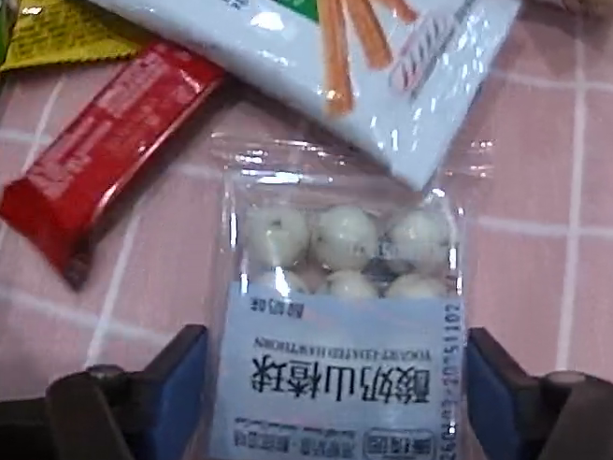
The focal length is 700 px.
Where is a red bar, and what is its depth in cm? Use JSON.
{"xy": [115, 138], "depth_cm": 17.7}
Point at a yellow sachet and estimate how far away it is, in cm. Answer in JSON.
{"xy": [77, 27], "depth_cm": 19.8}
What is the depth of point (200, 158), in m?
0.191
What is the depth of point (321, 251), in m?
0.148
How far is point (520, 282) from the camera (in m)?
0.172
